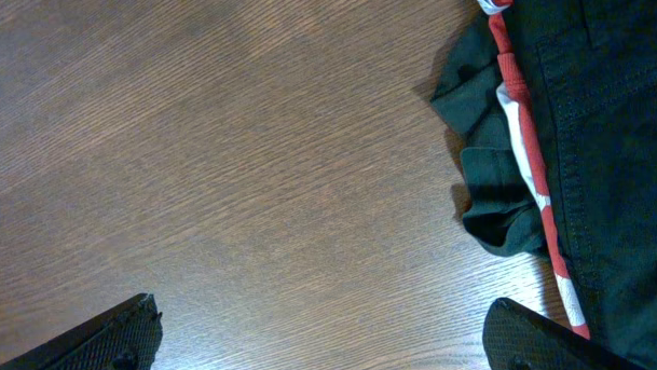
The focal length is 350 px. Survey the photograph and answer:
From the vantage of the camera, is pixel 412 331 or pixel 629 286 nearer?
pixel 629 286

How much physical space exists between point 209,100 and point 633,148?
0.900ft

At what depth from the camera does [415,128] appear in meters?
0.251

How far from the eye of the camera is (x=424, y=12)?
239mm

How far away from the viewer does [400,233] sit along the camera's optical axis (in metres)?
0.263

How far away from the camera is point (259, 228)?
273mm

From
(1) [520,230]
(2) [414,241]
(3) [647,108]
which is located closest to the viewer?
(3) [647,108]

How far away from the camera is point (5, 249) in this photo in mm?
299

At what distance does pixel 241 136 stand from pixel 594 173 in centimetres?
23.2

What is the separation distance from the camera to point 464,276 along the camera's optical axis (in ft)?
0.863

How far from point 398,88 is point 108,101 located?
22.3cm

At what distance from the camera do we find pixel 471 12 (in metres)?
0.237

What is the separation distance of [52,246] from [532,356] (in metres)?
0.358

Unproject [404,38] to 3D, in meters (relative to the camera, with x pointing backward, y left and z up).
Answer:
(-0.243, -0.052, 0.102)

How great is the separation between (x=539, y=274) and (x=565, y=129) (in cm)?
11.1

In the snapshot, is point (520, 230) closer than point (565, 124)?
No

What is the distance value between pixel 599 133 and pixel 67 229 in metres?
0.394

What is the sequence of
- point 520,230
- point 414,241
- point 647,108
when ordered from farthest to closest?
1. point 414,241
2. point 520,230
3. point 647,108

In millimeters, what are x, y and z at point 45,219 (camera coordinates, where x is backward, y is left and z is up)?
(-291, 241, -29)

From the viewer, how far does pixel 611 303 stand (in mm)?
216

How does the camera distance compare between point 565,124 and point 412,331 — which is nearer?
point 565,124

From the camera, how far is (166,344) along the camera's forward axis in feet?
0.974

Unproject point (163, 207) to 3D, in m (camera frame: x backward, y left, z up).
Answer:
(-0.278, 0.133, -0.018)
